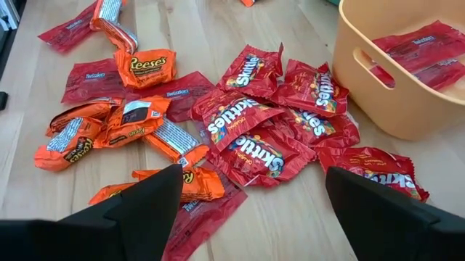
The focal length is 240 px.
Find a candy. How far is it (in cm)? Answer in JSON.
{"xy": [310, 91], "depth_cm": 23.9}
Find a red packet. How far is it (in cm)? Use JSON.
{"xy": [388, 167], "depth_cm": 19.9}
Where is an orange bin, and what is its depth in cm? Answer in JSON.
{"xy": [412, 111], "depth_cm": 18.5}
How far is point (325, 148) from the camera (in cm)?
21.7
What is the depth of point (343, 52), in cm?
22.0
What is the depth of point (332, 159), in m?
0.210
